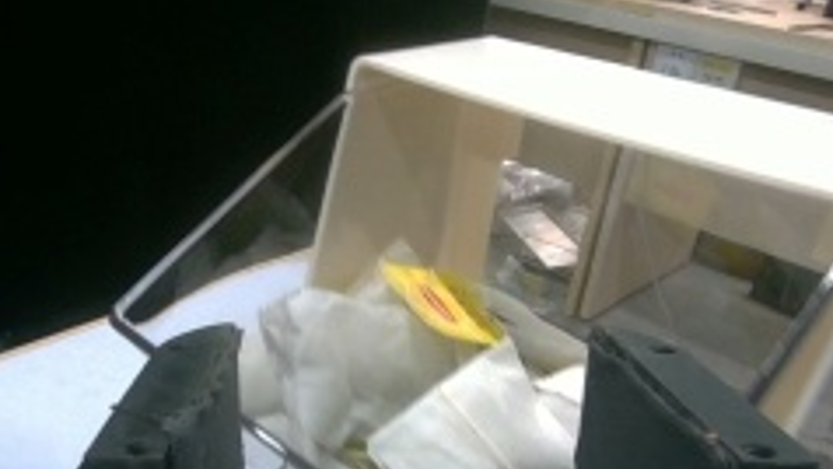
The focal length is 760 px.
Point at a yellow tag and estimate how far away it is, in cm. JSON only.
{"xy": [439, 295], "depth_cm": 19.1}
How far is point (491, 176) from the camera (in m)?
0.261
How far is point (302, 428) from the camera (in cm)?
16.6
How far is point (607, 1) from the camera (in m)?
1.503
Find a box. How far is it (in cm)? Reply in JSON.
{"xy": [530, 141], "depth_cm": 24.8}
